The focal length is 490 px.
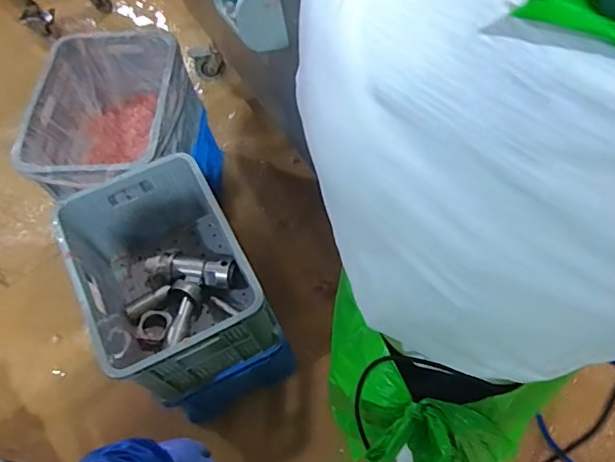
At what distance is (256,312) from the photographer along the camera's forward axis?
3.565 ft

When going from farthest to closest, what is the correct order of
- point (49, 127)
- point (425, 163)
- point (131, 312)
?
point (49, 127), point (131, 312), point (425, 163)

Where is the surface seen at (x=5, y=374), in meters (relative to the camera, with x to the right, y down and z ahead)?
(-0.909, 0.447, 1.618)

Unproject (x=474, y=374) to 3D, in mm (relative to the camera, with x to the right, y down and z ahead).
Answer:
(173, 148, 477)

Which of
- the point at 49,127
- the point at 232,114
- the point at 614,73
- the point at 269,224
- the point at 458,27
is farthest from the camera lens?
the point at 232,114

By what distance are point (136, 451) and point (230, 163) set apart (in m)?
1.559

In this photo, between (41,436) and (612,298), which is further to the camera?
(41,436)

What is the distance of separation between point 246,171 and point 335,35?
5.642 ft

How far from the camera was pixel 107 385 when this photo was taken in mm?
1450

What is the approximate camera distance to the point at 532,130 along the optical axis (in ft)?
0.701

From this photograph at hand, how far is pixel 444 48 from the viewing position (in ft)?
0.767

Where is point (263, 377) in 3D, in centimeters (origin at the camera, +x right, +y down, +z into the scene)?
(-12.3, 42.5, 141.0)

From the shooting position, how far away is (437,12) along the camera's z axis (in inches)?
9.41

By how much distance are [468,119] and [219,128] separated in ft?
6.331

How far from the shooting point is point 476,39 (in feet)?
0.726

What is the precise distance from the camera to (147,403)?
4.618 feet

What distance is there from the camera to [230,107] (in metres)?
2.104

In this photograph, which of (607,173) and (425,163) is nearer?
(607,173)

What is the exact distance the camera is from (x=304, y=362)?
1.678 meters

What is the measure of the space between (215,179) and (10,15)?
126.5cm

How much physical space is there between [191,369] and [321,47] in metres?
1.015

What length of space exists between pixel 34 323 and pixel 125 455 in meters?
1.265

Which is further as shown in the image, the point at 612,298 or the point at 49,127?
the point at 49,127
